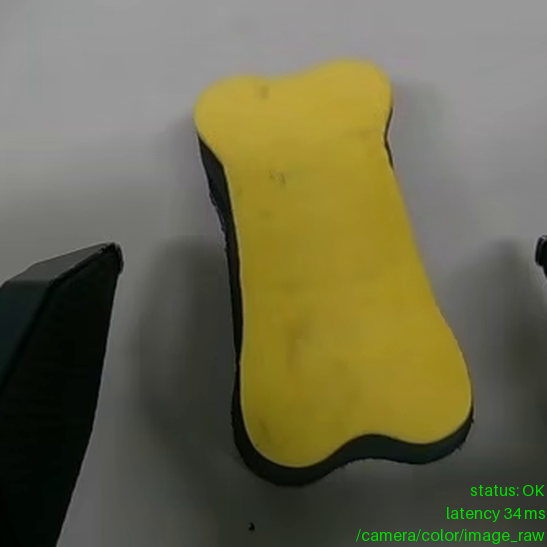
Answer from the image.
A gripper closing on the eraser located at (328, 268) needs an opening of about 2.9 centimeters.
